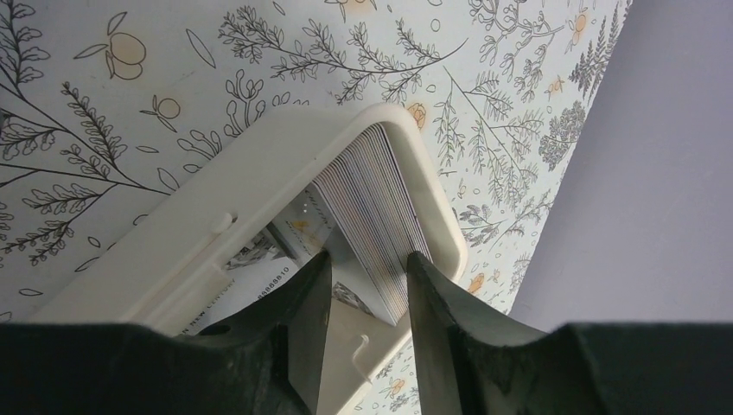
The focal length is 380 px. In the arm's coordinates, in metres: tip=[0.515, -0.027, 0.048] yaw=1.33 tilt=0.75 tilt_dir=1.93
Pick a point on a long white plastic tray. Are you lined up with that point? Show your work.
Long white plastic tray: at (156, 278)
Going straight down, the gripper lands at: (368, 257)
Offset right in the image: about -0.071 m
Offset up in the image: about 0.029 m, after correcting for the viewing angle (in raw pixels, the point is below the landing spot)
Image right, in the arm's axes = (cos(yaw), sin(yaw)) = (cos(1.33), sin(1.33)) = (0.238, 0.971)
Image up, in the arm's axes = (-sin(yaw), cos(yaw)) = (-0.971, 0.238)
Move = offset right * image right + offset up * image up = -0.071 * (0.238, 0.971) + 0.029 * (-0.971, 0.238) = (-0.045, -0.062) m
Goal = tip + move = (0.515, -0.027) + (-0.045, -0.062) = (0.470, -0.089) m
Length of the move = sqrt((-0.045)^2 + (-0.062)^2) = 0.077 m
Lined up (within 0.02 m)? 0.077 >= 0.02, so no
